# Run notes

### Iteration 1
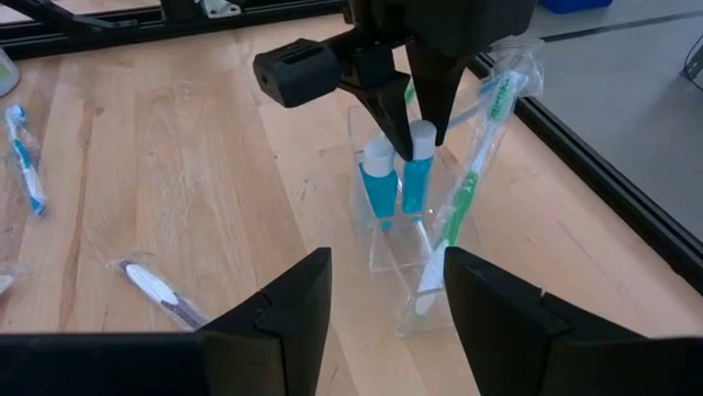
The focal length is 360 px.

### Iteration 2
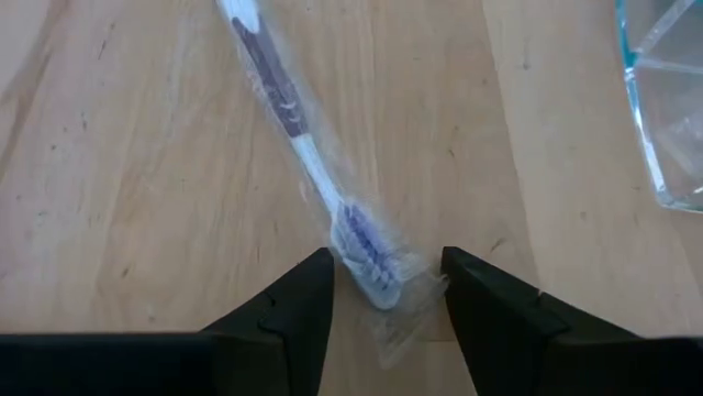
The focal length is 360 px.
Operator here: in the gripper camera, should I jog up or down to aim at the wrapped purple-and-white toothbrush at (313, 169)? up
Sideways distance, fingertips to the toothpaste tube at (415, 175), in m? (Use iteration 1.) right: 0.037
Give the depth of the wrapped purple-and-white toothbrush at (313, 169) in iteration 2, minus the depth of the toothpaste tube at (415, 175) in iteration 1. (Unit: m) -0.145
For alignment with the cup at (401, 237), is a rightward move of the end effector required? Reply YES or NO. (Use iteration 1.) YES
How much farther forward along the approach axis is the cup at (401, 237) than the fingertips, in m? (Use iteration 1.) 0.195
